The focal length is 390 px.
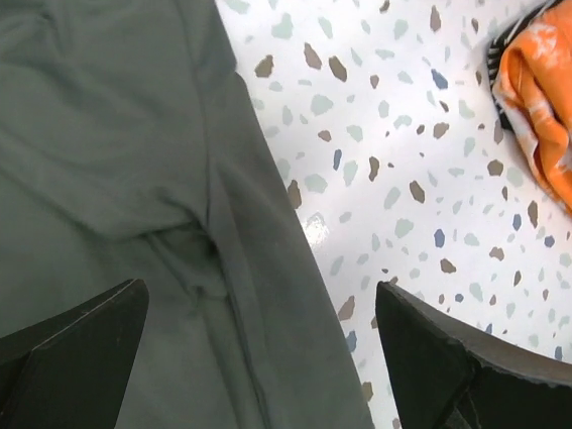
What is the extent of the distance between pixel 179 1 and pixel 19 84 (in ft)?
0.36

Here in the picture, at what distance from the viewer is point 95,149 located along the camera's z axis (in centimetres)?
23.0

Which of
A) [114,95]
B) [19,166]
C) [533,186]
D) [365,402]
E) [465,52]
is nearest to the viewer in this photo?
[19,166]

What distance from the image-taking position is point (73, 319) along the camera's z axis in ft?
0.33

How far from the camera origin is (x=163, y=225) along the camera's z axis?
220 mm

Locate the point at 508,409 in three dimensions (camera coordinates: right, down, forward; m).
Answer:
(0.036, 0.032, 0.063)

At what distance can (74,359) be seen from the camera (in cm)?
9.3

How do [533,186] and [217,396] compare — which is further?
[533,186]

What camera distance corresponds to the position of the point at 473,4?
0.37 metres

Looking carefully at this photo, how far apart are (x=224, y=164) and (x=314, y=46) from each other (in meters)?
0.12

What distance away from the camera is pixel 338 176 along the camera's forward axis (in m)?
0.30

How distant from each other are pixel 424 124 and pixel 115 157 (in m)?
0.25

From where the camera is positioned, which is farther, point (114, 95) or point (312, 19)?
point (312, 19)

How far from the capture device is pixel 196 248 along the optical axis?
0.24m

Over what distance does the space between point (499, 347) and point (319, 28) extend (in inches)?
10.82

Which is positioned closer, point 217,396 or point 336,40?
point 217,396

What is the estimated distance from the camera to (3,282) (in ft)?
0.69

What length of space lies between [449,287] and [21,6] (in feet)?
1.19

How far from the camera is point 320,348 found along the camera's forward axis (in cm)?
27.9

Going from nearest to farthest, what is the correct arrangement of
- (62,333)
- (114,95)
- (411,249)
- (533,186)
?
(62,333) < (114,95) < (411,249) < (533,186)

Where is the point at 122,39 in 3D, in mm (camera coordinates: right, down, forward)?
(-100, -107, 241)

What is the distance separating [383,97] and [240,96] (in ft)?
0.40

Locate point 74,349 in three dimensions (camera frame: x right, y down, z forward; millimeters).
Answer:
(-52, 33, 93)
